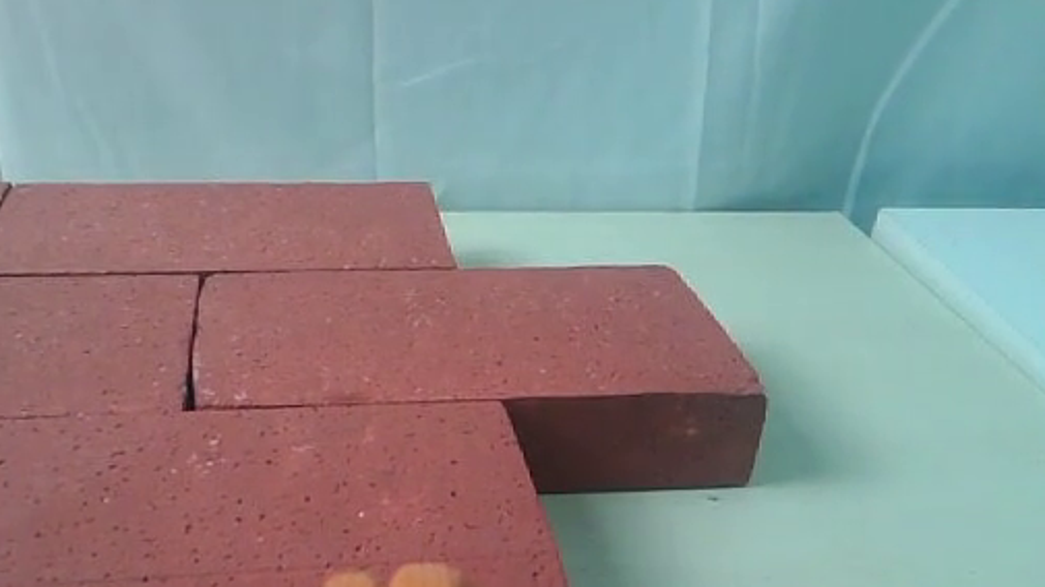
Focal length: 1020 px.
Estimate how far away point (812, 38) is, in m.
0.667
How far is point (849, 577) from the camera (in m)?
0.397
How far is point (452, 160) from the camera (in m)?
0.700
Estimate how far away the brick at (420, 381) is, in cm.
42.0
